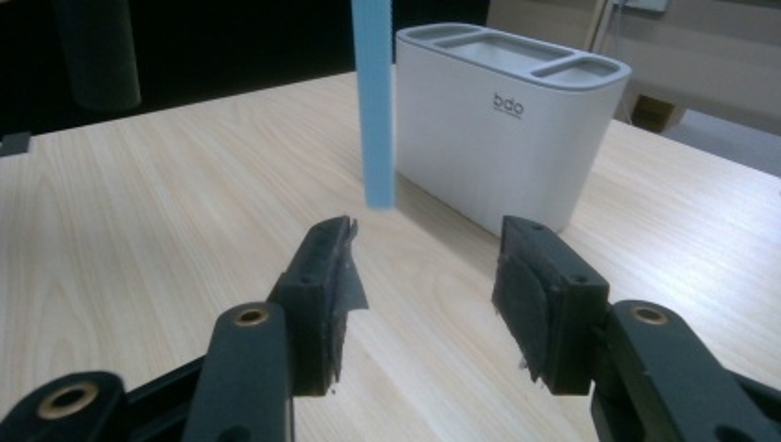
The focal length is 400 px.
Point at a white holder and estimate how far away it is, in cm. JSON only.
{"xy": [501, 118], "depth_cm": 23.4}
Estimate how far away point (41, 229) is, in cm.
27.6
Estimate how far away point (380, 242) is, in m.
0.277
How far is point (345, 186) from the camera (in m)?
0.330
